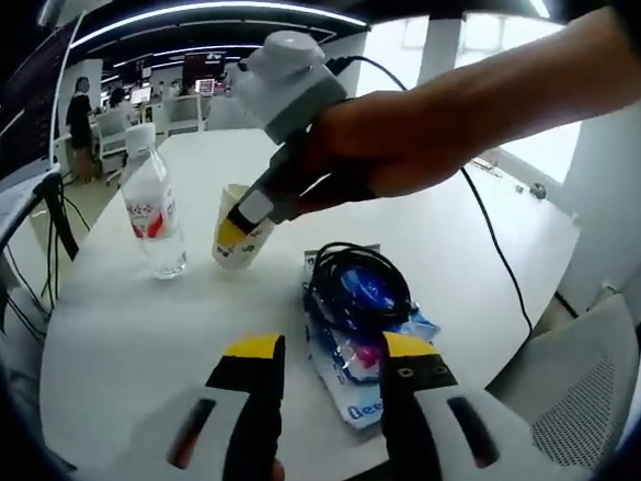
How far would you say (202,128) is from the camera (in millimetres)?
2170

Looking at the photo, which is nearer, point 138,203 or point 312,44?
point 312,44

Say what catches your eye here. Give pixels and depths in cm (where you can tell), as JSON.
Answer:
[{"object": "clear water bottle", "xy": [151, 209]}, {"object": "blue snack packet", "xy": [361, 357], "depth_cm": 18.4}, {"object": "grey chair", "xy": [588, 390]}, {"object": "round white table", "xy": [128, 324]}, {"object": "paper cup", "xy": [241, 243]}, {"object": "thin cord", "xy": [495, 242]}]

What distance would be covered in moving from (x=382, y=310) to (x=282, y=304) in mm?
105

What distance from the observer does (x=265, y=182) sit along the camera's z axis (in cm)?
16.0

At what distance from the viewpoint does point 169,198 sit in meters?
0.196

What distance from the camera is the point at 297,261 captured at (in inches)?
11.72

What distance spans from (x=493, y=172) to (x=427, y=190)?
1116 millimetres

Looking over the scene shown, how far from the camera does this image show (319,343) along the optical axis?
7.73 inches

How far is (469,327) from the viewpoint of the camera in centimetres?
22.9

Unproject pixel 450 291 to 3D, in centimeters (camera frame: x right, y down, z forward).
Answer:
(17.9, 7.2, 27.8)

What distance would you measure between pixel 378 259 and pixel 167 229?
0.241m

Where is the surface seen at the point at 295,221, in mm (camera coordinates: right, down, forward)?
(-41, -30, 372)

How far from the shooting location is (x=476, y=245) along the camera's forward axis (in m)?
0.388

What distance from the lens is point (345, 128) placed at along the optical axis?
4.89 inches

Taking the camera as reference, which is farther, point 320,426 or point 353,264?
point 353,264

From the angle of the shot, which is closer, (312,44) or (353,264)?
(312,44)

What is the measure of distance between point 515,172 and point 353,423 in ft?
8.870
